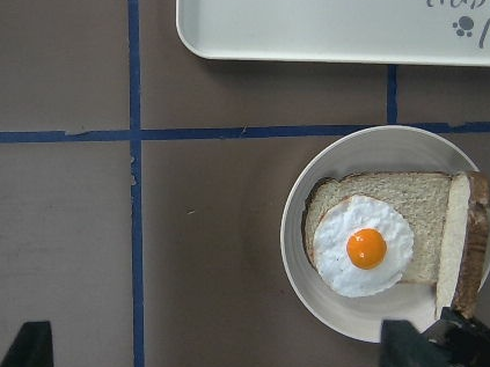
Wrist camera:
does the tool need to go right to center on the dark brown crust at (476, 229)

yep

does the tool need to go right to center on the bread at (443, 206)

yep

The dark brown crust at (476, 229) — how far ahead of the fingertips along the approach axis? Tell me briefly.

Around 28.8 cm forward.

